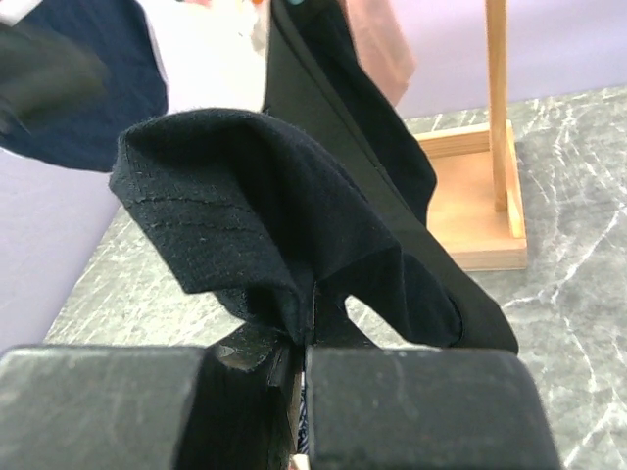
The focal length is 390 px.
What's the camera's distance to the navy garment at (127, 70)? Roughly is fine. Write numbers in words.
Fifty-two centimetres.
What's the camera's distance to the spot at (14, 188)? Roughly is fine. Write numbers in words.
Seventy-seven centimetres.
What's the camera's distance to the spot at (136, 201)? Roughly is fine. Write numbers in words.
Nine centimetres.
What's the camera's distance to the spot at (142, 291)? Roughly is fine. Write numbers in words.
Seventy-six centimetres.
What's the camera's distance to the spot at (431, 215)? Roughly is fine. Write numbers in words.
Sixty-one centimetres.
